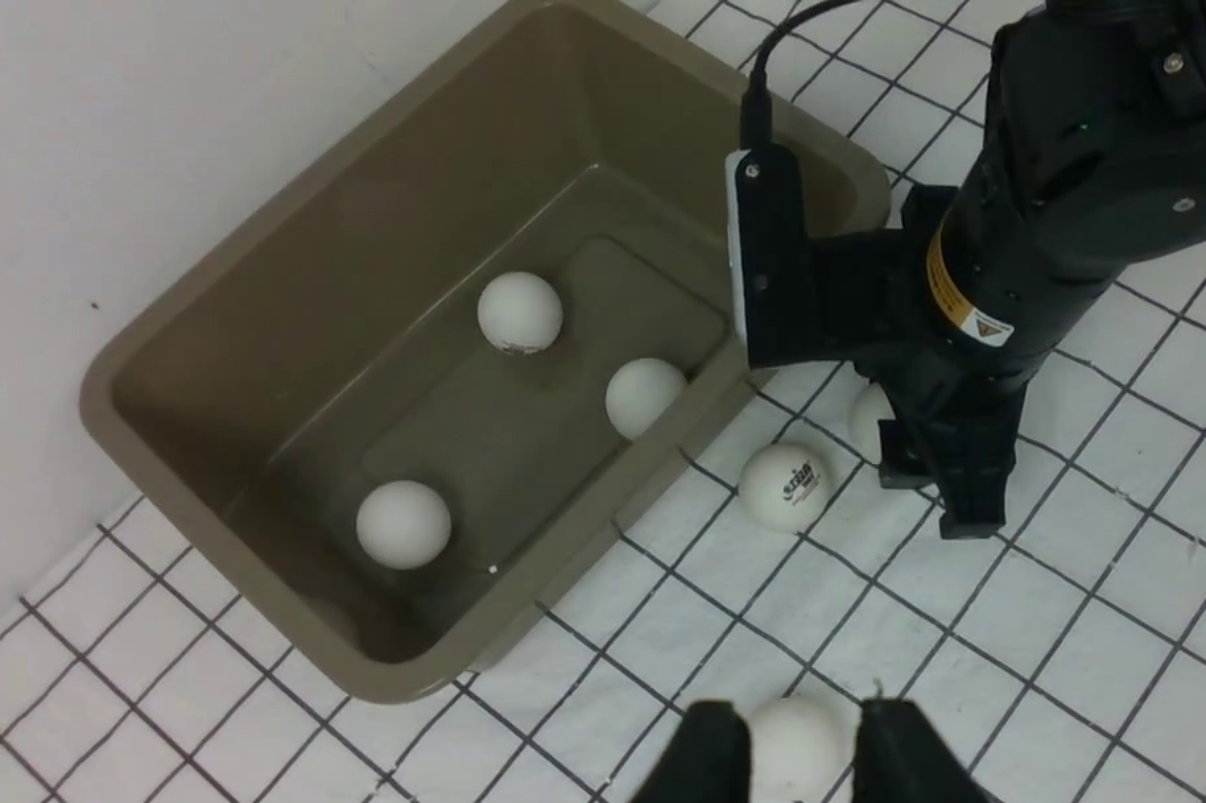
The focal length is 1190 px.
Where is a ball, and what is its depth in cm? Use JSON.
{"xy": [517, 298], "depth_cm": 56.0}
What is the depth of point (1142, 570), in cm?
50.7
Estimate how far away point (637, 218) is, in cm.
61.8
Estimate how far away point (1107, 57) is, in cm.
29.4
